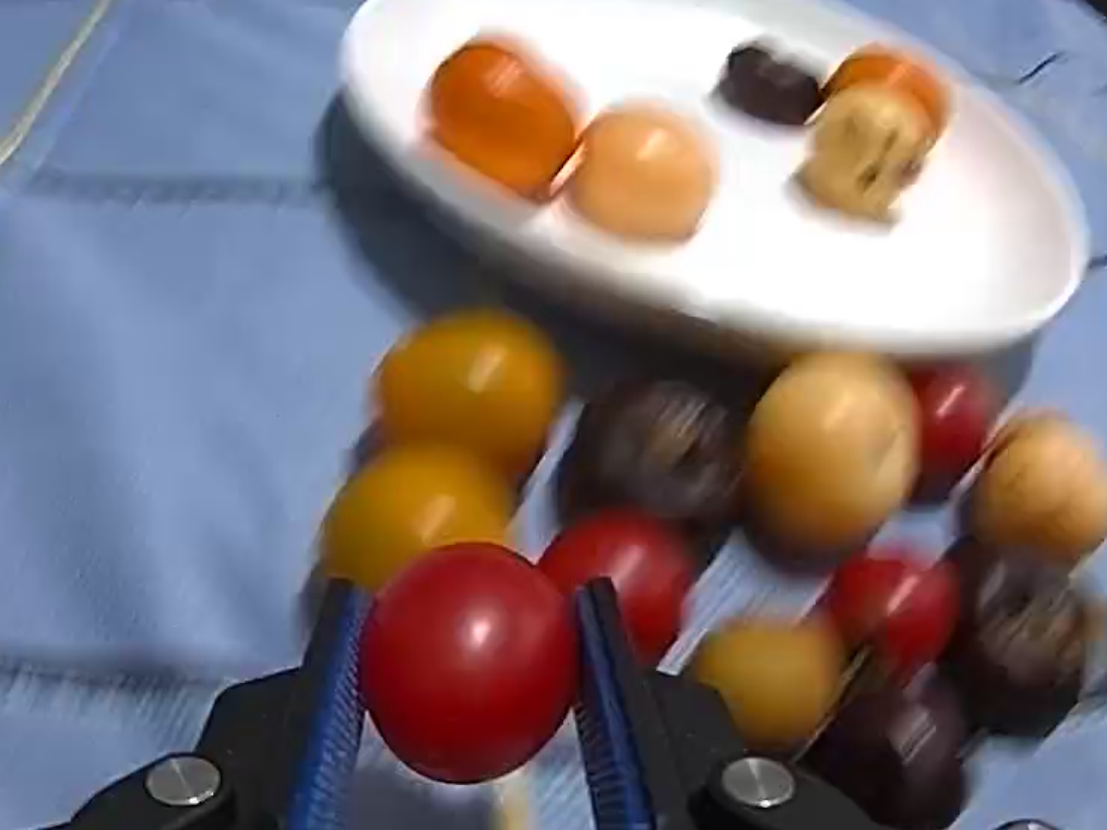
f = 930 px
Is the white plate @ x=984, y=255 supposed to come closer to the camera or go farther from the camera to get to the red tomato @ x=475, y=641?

closer

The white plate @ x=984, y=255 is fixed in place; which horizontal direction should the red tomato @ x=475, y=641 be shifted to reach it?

right

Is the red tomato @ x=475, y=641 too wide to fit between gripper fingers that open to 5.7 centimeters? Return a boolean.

false

